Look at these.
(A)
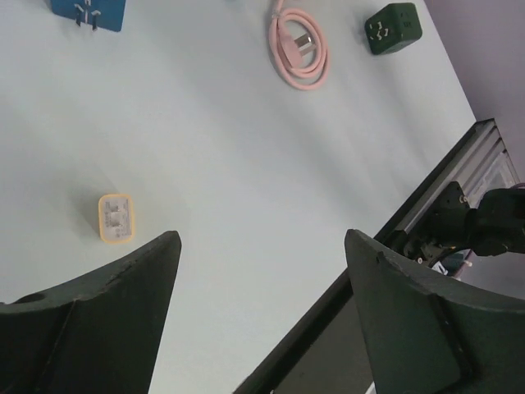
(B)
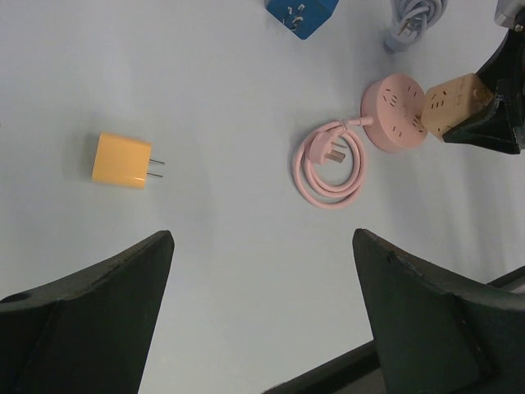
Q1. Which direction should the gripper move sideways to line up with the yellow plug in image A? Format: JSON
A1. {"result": "left"}

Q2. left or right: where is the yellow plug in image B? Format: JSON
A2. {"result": "right"}

